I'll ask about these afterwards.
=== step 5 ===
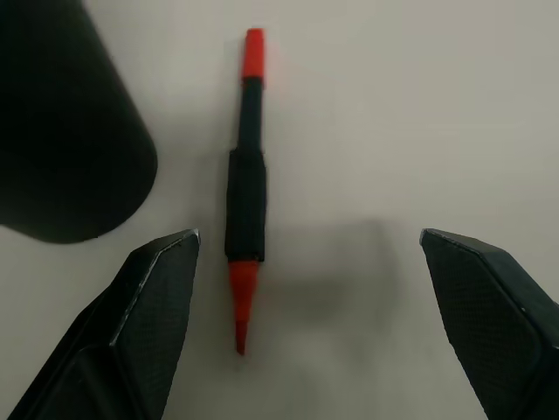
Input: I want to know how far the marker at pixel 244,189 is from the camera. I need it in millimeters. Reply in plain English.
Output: 129 mm, roughly.
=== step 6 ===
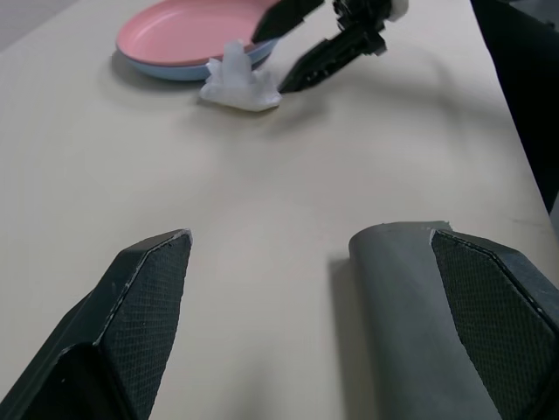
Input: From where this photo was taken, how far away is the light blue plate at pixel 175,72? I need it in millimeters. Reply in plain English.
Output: Maybe 350 mm.
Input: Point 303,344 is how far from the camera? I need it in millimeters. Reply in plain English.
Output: Roughly 184 mm from the viewpoint.
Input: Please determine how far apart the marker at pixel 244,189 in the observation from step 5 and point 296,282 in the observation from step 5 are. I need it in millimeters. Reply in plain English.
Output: 39 mm
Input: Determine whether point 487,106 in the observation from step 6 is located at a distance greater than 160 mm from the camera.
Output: yes
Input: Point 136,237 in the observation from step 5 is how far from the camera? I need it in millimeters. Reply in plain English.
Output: About 129 mm.
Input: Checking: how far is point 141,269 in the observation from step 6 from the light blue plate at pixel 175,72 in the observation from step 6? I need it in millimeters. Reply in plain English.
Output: About 329 mm.
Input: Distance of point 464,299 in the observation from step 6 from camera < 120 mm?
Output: yes
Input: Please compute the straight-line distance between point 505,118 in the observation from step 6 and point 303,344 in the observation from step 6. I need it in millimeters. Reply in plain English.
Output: My estimate is 275 mm.
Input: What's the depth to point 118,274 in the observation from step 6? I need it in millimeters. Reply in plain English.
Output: Around 68 mm.
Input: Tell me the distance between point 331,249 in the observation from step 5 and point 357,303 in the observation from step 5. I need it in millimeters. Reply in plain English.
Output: Roughly 20 mm in a straight line.
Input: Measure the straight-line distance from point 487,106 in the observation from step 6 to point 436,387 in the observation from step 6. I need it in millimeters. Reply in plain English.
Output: I get 280 mm.
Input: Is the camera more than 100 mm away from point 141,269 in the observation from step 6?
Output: no
